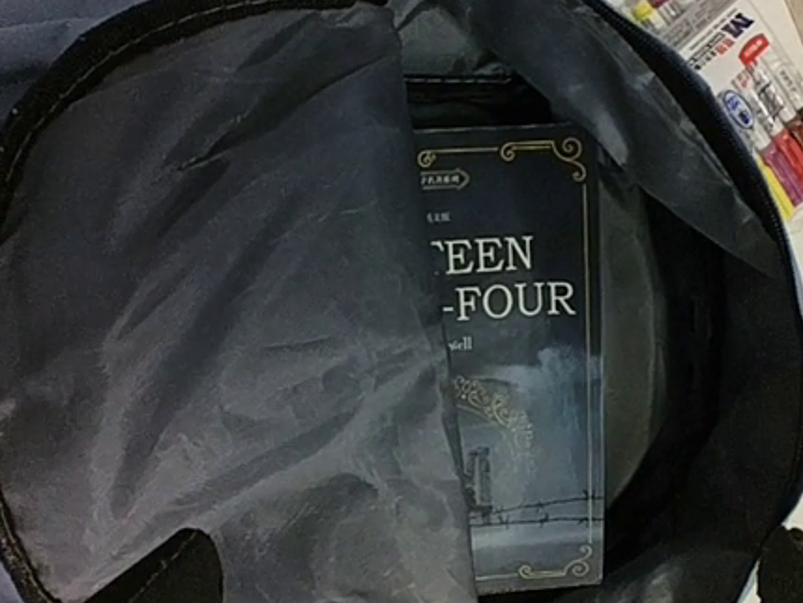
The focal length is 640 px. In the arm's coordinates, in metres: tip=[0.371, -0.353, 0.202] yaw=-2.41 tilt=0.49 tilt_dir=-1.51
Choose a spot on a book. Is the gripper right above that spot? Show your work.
Book: pixel (513, 352)
Where the gripper would land: (394, 392)
Error right in the picture: about 0.058 m
Error up in the picture: about -0.004 m
Picture right, in the arm's axes = (cos(yaw), sin(yaw)) = (cos(-2.41), sin(-2.41)) = (-0.744, -0.668)
Picture up, in the arm's axes = (-sin(yaw), cos(yaw)) = (0.668, -0.744)
Move = error right * picture right + error up * picture up = 0.058 * (-0.744, -0.668) + (-0.004) * (0.668, -0.744) = (-0.046, -0.036) m
Goal = tip + move = (0.371, -0.353) + (-0.046, -0.036) = (0.325, -0.389) m
Distance to move = sqrt((-0.046)^2 + (-0.036)^2) = 0.058 m
Lined up (within 0.02 m)? 0.058 >= 0.02, so no
